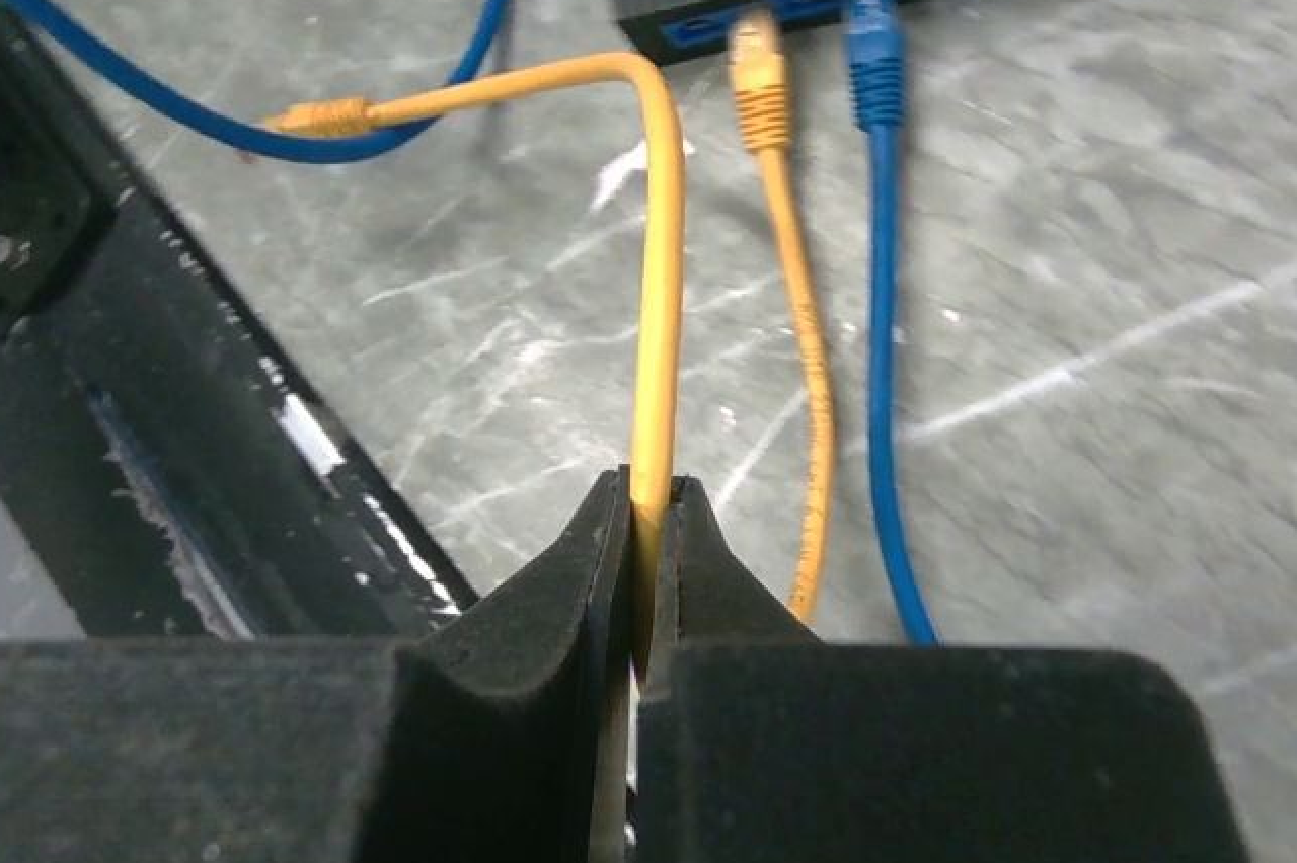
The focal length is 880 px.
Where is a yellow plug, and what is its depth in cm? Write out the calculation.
Position in the image: (756, 57)
Endpoints: (756, 11), (761, 150)
Size in the image = √((761 − 756)² + (150 − 11)²) = 139 px
Actual size ≈ 3.4 cm
Depth = focal length × actual size ÷ size in the image = 880 × 3.4 ÷ 139 = 21.5 cm
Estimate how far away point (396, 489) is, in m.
0.27
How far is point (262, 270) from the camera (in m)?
0.29
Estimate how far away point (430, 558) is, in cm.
25.9
